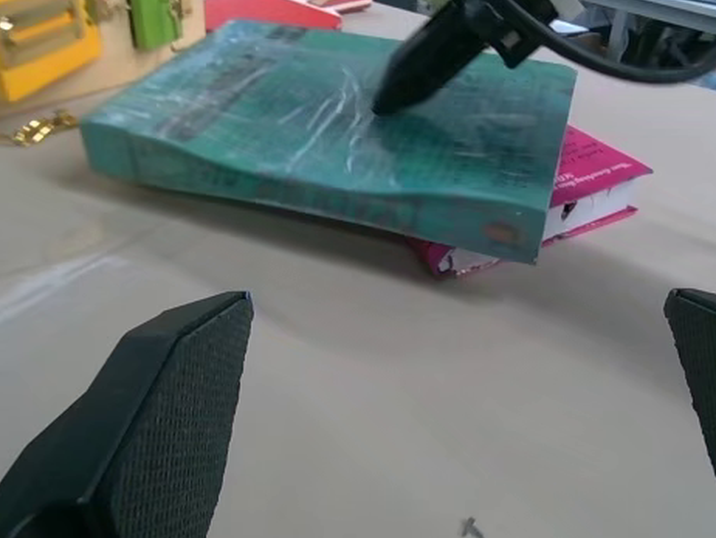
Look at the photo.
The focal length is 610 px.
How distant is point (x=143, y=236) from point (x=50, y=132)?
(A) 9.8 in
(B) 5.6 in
B
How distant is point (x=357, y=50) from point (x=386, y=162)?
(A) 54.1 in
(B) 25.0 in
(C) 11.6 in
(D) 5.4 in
D
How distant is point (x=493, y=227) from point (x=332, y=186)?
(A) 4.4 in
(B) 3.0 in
B
